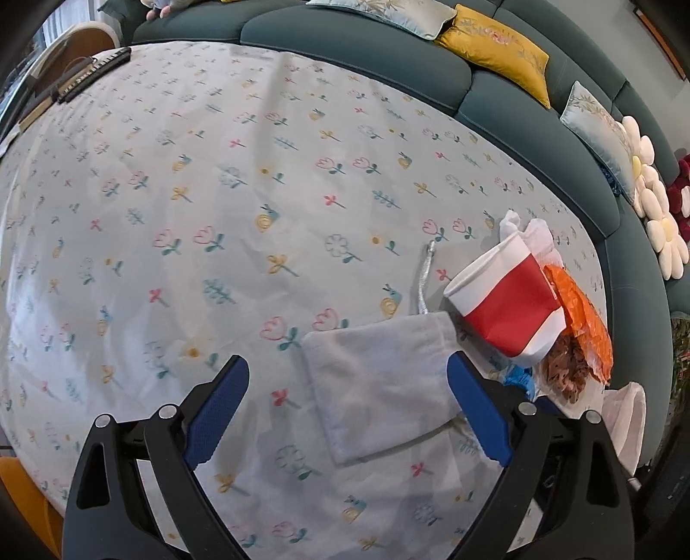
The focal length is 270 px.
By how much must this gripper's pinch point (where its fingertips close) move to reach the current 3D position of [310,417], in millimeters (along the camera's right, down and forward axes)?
(-19, 41, 1)

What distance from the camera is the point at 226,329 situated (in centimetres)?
13.9

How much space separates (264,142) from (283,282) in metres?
0.126

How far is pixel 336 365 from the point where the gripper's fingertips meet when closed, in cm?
2.1

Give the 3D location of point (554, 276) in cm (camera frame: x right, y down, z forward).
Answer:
(18.1, -0.3, 17.8)

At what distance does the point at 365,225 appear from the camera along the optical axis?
0.185 metres

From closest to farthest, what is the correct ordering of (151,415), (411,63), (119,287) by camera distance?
1. (151,415)
2. (119,287)
3. (411,63)

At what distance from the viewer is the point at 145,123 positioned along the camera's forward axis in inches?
7.00

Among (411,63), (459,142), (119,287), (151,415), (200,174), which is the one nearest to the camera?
(151,415)

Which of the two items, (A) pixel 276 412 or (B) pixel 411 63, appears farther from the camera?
(B) pixel 411 63

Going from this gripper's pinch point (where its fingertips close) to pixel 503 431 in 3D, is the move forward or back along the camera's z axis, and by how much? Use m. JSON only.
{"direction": "back", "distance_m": 0.070}

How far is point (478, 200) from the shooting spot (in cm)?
22.7

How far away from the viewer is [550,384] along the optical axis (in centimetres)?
17.3

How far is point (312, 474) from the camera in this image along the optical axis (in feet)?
0.388

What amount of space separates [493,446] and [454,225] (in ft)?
0.585

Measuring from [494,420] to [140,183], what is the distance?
0.861ft

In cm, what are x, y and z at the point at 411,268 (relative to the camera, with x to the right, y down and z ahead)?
(4.5, -0.8, 18.0)

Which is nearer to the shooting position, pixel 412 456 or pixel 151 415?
pixel 151 415

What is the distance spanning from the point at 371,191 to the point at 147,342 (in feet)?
0.623

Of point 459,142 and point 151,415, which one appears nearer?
point 151,415

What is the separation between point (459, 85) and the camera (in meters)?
0.517

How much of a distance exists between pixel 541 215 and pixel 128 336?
0.412m

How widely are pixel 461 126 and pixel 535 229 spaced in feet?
0.575

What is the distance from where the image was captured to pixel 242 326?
0.142 m

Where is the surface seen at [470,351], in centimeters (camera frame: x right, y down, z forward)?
(8.8, 5.1, 16.8)

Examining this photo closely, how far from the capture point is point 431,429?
0.137 metres

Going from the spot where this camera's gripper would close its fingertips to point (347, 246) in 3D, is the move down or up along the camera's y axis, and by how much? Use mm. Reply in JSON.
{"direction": "up", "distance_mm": 57}
